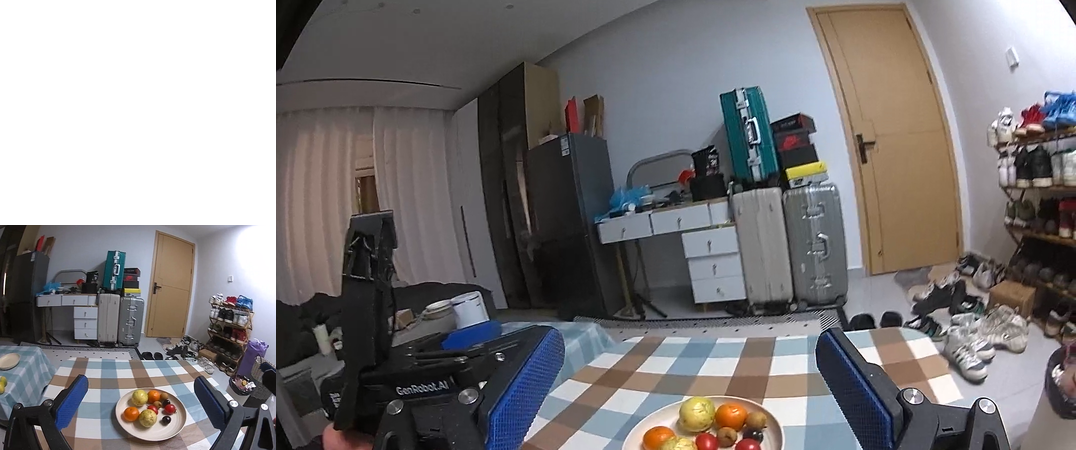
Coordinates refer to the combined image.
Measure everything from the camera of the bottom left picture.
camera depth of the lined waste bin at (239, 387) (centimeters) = 76.4
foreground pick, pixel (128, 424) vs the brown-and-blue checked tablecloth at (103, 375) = pixel (128, 424)
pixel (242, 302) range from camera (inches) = 55.3
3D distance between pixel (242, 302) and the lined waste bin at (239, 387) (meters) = 1.370
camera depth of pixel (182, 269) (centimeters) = 291.5
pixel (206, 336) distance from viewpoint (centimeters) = 274.0
